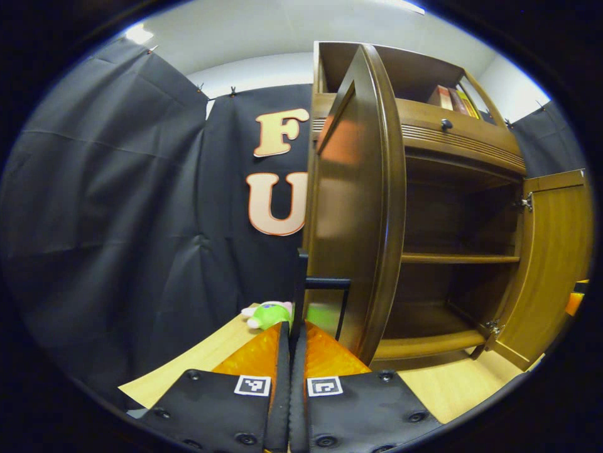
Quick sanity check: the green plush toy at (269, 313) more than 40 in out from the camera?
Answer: No
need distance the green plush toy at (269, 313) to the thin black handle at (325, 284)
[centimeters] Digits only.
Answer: 54.5
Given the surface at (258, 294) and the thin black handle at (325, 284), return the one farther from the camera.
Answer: surface at (258, 294)
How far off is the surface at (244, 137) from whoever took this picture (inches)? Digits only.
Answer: 38.1
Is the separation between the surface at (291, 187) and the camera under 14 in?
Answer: No
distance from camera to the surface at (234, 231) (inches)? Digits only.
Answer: 40.5
